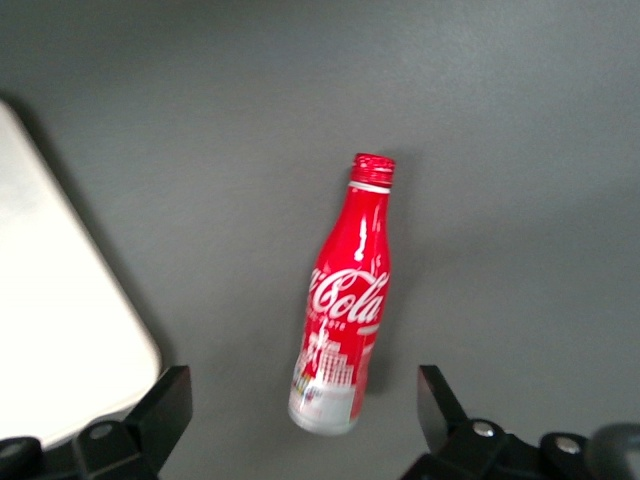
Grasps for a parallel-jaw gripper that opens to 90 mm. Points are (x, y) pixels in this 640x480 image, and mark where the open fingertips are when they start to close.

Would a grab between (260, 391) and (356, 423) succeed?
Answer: No

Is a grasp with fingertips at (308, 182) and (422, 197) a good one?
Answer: No

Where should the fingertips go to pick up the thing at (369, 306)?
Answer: [[295, 281], [398, 302]]

